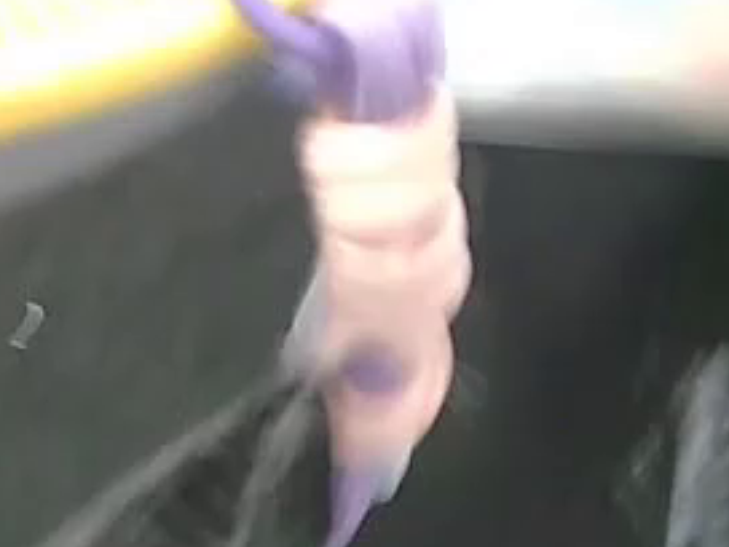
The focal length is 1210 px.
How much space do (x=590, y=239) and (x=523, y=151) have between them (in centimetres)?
3.0

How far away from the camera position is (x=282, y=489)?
11.8 cm

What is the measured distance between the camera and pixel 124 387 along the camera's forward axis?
0.847ft

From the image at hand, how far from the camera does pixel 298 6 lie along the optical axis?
115 millimetres

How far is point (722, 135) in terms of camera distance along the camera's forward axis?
29.8cm

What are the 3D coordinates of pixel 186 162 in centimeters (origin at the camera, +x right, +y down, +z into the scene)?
(-4.2, -2.6, 29.0)

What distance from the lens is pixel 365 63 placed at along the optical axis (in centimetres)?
11.6

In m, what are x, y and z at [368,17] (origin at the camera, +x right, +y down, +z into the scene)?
(0.000, -0.025, 0.116)

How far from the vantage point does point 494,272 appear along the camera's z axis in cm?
27.7

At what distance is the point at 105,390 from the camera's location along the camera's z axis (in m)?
0.258

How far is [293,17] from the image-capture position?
114mm

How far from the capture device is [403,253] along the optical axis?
4.80 inches

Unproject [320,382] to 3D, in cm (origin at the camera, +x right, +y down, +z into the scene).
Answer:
(-0.5, 1.1, 12.8)
